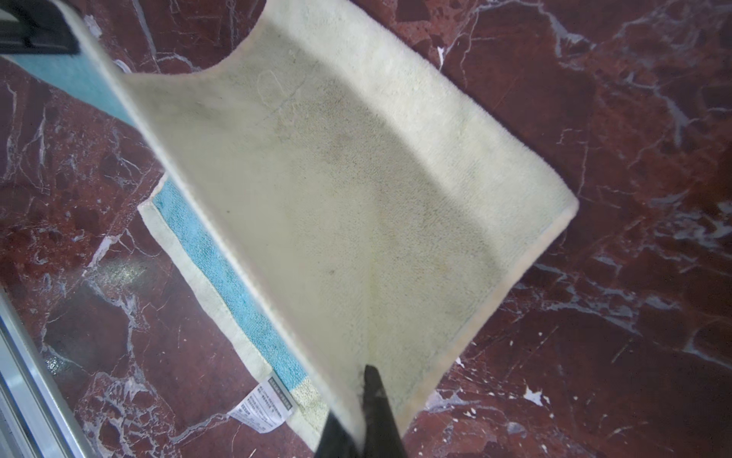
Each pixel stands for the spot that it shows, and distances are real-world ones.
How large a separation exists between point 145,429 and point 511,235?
323 mm

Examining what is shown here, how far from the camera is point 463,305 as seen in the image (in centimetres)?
15.5

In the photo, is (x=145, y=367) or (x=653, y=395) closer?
(x=653, y=395)

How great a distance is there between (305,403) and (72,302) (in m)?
0.241

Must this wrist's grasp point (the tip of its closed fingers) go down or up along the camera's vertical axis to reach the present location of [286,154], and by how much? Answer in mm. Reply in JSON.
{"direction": "up", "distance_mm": 102}

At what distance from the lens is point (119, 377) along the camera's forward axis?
8.93 inches

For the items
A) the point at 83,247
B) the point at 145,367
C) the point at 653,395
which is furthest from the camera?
the point at 83,247

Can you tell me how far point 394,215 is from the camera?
173mm

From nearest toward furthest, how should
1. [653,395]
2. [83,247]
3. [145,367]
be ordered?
[653,395]
[145,367]
[83,247]

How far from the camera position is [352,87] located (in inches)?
7.61

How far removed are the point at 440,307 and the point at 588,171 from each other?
0.129 meters

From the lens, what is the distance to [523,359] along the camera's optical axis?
0.169 m

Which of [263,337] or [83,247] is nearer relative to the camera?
[263,337]

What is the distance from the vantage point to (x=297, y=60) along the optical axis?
0.202 meters

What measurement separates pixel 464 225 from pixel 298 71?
0.165 metres

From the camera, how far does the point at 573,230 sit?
0.168 meters

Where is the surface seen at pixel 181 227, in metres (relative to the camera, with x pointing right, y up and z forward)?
(-0.148, 0.003, 0.219)

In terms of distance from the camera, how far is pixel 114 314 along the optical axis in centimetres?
23.2

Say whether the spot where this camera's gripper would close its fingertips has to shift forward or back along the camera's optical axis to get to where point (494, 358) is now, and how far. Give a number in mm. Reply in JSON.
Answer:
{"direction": "forward", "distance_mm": 78}

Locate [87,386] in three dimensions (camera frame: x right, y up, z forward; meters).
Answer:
(-0.243, -0.132, 0.233)

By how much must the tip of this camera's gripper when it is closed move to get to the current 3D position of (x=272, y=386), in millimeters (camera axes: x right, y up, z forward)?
(-62, -59, 100)

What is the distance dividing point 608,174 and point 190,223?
0.307 m

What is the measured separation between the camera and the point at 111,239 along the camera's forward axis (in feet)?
0.778

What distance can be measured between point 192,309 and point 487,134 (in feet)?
0.851

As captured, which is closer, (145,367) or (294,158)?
(294,158)

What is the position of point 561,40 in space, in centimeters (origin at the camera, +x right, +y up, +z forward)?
(14.0, 12.1, 17.5)

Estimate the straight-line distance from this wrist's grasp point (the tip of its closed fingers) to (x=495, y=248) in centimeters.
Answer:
12.0
